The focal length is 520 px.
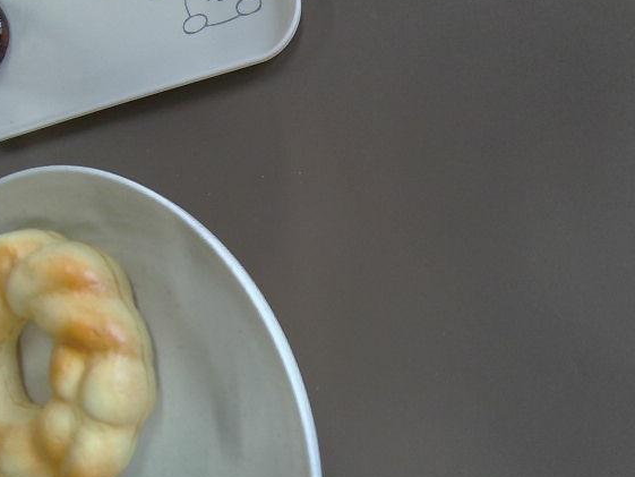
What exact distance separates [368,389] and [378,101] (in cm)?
18.4

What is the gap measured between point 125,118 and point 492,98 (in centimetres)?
25.5

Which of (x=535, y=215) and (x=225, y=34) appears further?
(x=225, y=34)

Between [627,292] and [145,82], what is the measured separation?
0.337 metres

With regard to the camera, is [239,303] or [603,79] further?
[603,79]

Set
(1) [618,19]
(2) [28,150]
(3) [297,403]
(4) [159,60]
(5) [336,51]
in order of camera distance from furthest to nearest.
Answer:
1. (2) [28,150]
2. (4) [159,60]
3. (5) [336,51]
4. (1) [618,19]
5. (3) [297,403]

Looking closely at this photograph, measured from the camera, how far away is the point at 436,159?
12.60 inches

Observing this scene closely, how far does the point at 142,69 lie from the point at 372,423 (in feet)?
0.958

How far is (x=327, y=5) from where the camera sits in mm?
333

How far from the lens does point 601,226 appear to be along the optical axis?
0.976 ft

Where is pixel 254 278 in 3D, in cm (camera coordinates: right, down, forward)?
(-4.4, 2.7, 36.0)

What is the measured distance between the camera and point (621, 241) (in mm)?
295

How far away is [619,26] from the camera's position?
28.8 centimetres

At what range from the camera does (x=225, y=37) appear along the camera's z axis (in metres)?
0.353

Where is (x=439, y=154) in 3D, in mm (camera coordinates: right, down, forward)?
(74, -51, 319)

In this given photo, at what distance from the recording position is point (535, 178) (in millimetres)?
305

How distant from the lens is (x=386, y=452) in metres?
0.341

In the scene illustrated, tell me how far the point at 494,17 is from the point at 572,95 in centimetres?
6.3

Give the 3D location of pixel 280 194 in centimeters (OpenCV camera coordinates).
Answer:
(-2.5, -3.0, 35.0)

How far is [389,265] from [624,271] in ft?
0.426

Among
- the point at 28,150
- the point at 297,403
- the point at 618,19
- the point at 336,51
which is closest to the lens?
the point at 297,403

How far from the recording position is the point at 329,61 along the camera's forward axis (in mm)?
335

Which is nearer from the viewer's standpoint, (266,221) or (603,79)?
(603,79)
